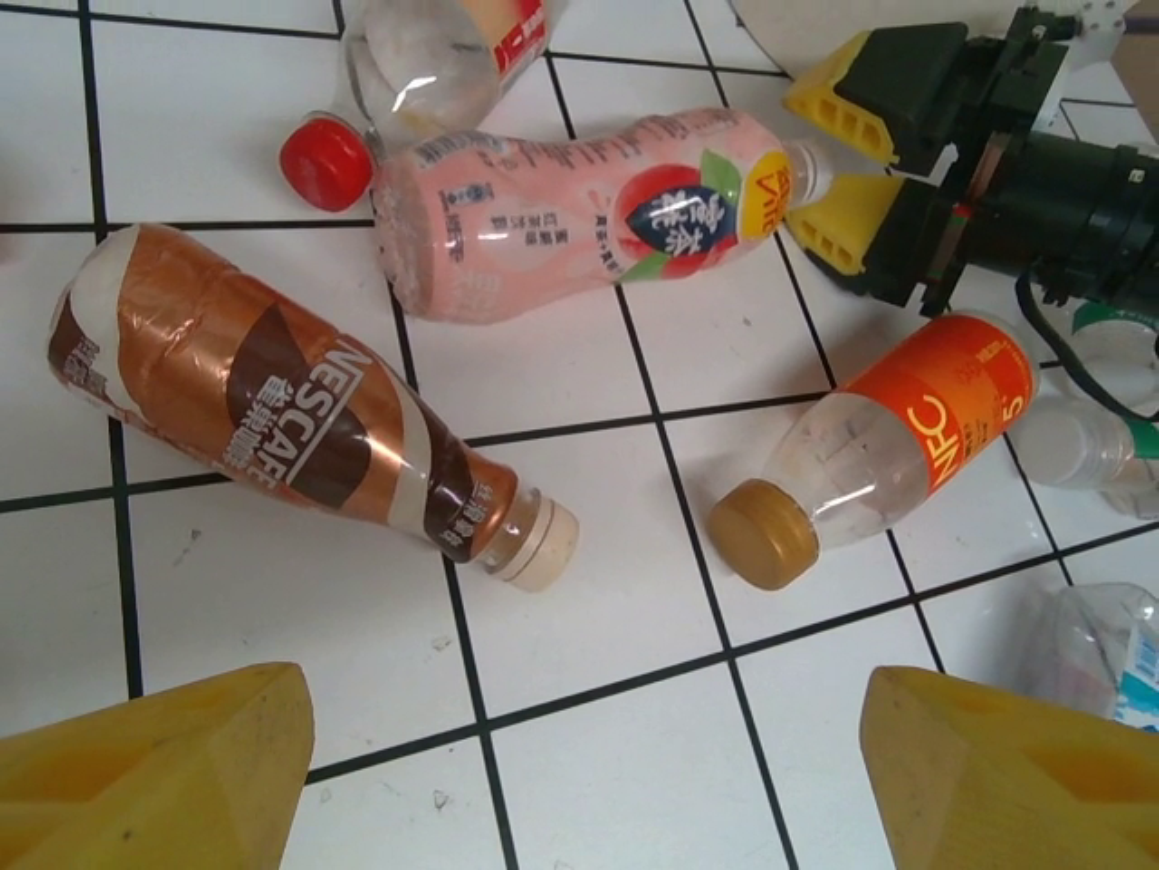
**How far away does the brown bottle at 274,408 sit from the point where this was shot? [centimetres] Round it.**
Approx. 20 cm.

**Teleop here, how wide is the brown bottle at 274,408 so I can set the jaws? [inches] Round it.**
Approx. 2 in.

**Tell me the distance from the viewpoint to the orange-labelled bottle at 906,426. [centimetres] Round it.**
Approx. 27 cm.

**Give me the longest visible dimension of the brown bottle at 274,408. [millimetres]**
Approx. 157 mm.

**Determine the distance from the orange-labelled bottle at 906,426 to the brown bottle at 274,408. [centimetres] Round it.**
Approx. 22 cm.

